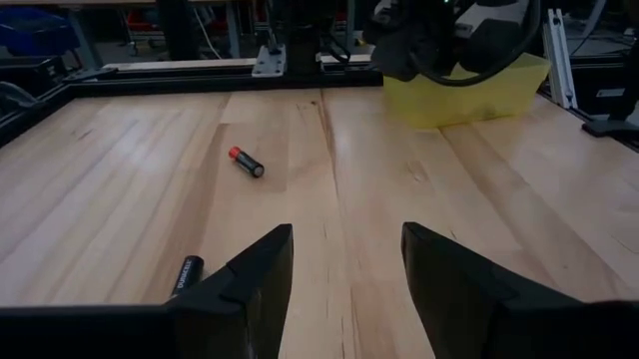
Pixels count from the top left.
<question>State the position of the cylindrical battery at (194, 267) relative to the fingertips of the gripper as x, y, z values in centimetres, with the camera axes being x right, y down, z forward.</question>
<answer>[-9.7, 3.9, 11.1]</answer>
